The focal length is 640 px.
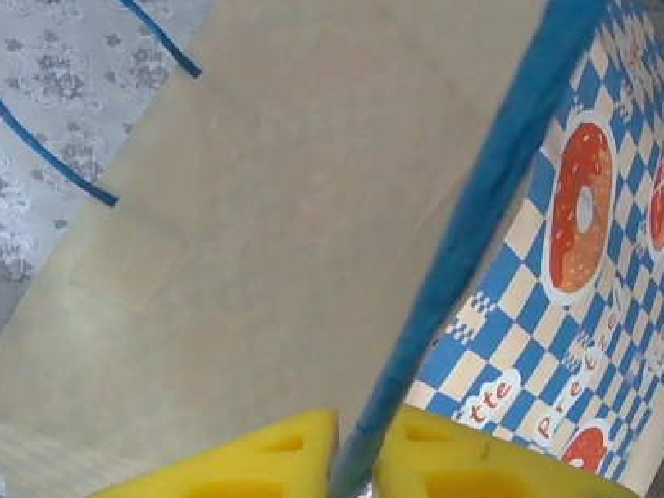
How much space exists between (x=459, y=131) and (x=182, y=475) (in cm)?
36.2

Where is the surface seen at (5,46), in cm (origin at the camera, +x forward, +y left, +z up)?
(55.1, 28.6, 17.8)

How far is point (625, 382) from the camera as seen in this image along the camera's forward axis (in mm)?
255

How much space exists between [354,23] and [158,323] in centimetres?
19.6

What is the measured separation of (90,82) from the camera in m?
0.60

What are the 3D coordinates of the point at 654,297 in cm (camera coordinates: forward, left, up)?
(25.7, -13.1, -1.9)

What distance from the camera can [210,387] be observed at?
1.123 ft

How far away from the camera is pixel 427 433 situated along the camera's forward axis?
83 millimetres

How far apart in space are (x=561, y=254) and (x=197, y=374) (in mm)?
208

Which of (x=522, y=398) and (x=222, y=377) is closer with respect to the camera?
(x=522, y=398)

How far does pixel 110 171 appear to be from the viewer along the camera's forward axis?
0.984 ft

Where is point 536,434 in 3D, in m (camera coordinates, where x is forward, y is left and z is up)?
(0.210, -0.066, -0.060)

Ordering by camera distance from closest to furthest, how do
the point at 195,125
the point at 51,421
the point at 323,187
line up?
the point at 51,421
the point at 195,125
the point at 323,187

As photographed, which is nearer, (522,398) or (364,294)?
(522,398)

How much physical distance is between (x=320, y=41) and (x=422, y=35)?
2.24 inches

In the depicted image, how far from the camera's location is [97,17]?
58.5cm

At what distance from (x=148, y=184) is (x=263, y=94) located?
3.12 inches

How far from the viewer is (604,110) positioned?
0.631 feet

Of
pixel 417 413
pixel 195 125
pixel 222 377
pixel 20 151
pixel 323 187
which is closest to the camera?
pixel 417 413

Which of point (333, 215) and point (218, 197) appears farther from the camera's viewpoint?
point (333, 215)

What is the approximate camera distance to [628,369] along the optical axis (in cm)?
25.5

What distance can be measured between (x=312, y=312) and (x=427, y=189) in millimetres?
111

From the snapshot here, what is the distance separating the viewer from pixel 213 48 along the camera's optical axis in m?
0.32
